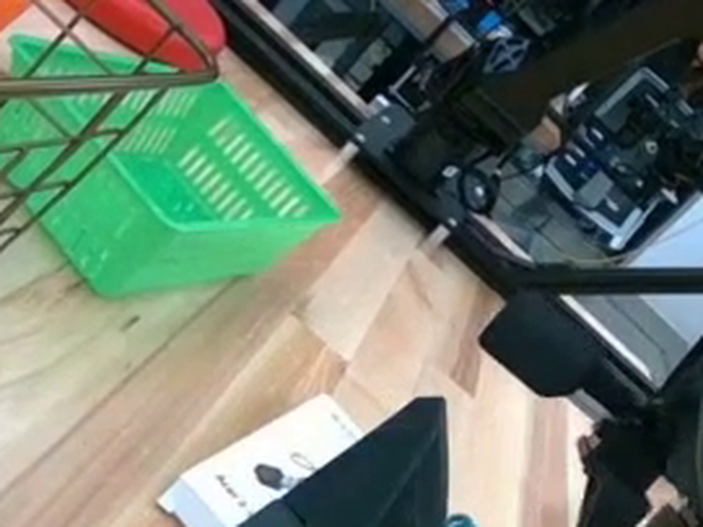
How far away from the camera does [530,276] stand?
74.6cm

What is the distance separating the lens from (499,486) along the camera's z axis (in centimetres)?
49.3

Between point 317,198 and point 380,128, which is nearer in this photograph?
point 317,198

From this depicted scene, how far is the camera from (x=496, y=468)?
1.663 feet

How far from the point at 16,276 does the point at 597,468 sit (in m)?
0.24

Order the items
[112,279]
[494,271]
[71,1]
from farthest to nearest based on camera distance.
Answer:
[494,271]
[71,1]
[112,279]

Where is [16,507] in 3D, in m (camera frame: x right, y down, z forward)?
(-0.102, 0.077, 0.282)

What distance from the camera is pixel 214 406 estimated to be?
380 millimetres

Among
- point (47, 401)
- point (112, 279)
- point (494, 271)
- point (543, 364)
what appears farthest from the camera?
point (494, 271)

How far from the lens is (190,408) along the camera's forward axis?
0.37 m

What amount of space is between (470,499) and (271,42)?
49.3 centimetres

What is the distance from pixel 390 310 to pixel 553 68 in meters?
0.23

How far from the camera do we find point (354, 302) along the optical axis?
0.55 meters

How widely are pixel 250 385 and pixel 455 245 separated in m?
0.38

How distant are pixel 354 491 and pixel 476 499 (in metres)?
0.41

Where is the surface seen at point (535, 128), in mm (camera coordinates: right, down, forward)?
(154, -112, 687)

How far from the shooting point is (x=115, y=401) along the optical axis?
34.5 cm

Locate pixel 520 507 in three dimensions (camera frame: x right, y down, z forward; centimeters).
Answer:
(10.1, 14.6, 49.0)

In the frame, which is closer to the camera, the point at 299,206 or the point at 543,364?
the point at 543,364

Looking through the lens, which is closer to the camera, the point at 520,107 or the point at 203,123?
the point at 203,123

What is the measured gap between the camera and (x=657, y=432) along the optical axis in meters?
0.28

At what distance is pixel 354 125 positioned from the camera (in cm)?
77.1

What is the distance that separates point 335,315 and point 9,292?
207mm
